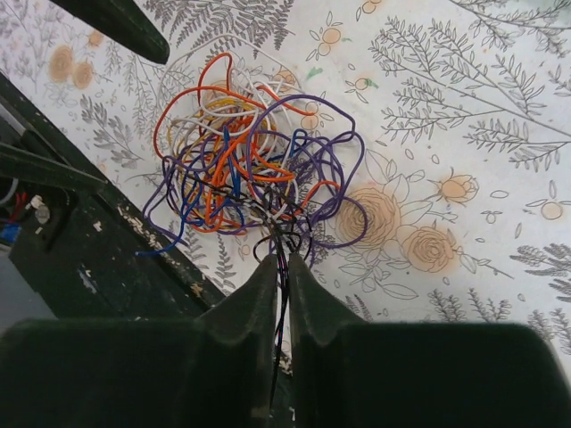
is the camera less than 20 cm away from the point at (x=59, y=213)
no
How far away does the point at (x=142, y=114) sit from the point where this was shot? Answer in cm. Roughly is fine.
about 31 cm
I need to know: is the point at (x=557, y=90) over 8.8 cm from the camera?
yes
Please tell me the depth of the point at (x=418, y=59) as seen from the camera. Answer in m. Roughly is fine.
about 0.22 m
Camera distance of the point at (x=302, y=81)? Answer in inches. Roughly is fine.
about 10 in
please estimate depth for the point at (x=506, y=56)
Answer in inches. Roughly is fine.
about 8 in
